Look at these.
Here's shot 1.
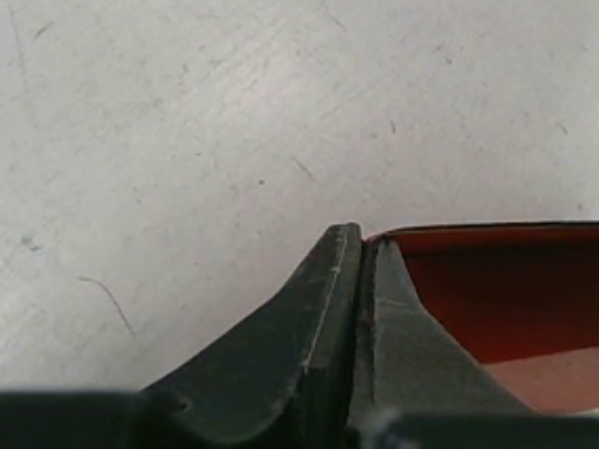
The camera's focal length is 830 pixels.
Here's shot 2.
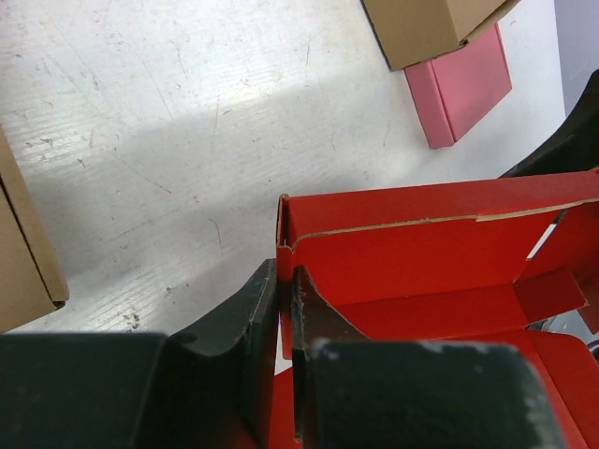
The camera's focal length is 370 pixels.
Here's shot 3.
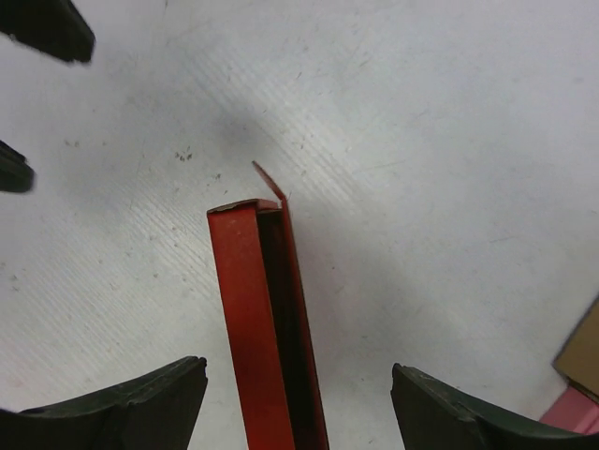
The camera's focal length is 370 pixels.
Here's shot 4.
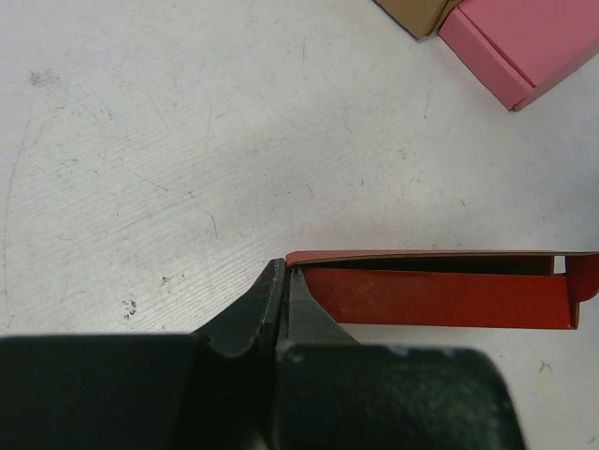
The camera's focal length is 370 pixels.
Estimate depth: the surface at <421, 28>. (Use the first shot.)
roughly 28.1 cm

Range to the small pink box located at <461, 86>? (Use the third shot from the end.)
roughly 33.5 cm

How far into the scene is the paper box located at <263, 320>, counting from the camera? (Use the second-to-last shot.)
roughly 15.1 cm

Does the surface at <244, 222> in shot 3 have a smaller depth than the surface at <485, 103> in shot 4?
yes

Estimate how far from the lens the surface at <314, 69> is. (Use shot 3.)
roughly 23.3 cm

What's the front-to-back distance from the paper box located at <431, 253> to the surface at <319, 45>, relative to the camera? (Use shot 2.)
roughly 9.5 cm

